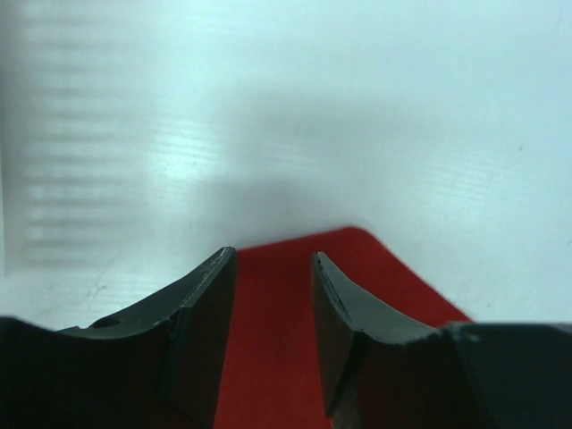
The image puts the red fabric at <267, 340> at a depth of 201mm.
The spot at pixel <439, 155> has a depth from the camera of 195mm.
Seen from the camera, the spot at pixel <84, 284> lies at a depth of 185mm.
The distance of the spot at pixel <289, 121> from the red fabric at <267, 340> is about 122mm.
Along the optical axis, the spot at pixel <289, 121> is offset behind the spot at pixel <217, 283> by 73mm.
